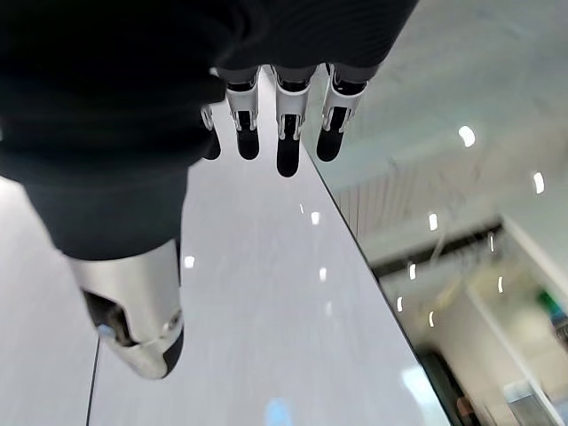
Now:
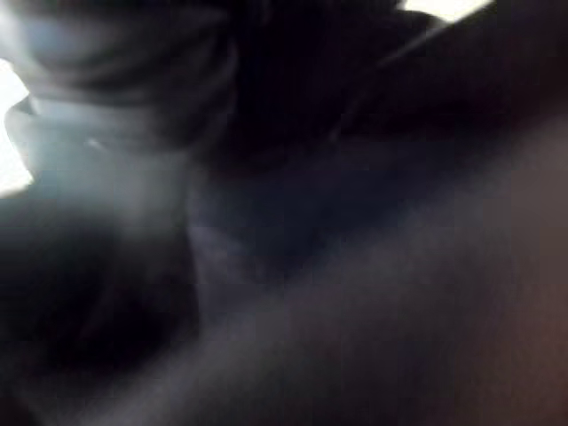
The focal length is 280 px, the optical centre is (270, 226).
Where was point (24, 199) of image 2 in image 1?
out of view
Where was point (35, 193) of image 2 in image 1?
out of view
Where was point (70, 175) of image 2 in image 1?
out of view
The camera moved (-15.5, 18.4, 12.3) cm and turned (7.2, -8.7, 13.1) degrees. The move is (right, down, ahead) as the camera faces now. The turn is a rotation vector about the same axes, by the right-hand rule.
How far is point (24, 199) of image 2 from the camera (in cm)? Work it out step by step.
Same point in image 1: out of view, so can't triangulate
Depth by eye ≈ 6.2 cm
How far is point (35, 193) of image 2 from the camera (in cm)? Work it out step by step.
Same point in image 1: out of view, so can't triangulate
Depth by eye ≈ 6.1 cm
